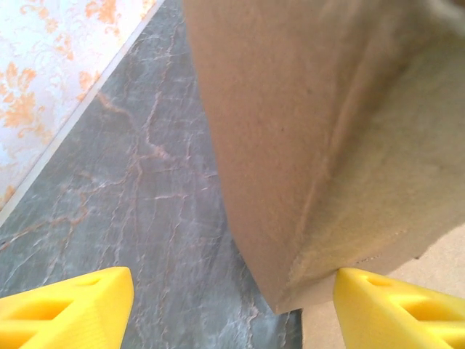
The Euclidean distance from the gripper fingertips to the cardboard @ (333,97) is 7.0cm.
